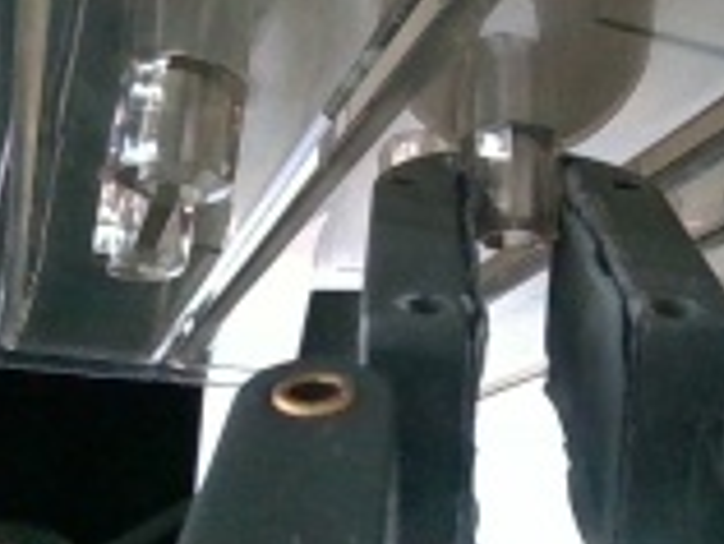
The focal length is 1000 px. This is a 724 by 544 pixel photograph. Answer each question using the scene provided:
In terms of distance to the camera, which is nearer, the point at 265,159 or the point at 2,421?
the point at 265,159

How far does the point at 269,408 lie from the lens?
0.067m

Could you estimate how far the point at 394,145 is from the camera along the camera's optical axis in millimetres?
88

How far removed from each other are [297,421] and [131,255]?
33 mm

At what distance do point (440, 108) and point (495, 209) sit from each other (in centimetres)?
1.0

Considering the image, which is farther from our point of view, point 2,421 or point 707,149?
point 2,421

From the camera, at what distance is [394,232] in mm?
82

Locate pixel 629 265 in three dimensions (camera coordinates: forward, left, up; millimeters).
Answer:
(78, -21, 1)

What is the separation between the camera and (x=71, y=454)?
108.8 centimetres

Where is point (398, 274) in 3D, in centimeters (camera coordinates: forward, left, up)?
(7.8, -0.3, 0.0)

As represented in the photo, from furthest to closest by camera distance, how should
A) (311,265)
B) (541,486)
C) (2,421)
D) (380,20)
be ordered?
1. (2,421)
2. (541,486)
3. (311,265)
4. (380,20)

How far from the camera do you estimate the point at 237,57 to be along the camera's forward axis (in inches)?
2.95

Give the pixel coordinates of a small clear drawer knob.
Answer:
[504,163]

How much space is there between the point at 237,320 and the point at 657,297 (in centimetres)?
10.5

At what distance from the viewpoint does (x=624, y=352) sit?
0.075m

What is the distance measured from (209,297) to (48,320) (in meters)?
0.035

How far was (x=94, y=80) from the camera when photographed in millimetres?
79

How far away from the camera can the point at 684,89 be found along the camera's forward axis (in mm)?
76
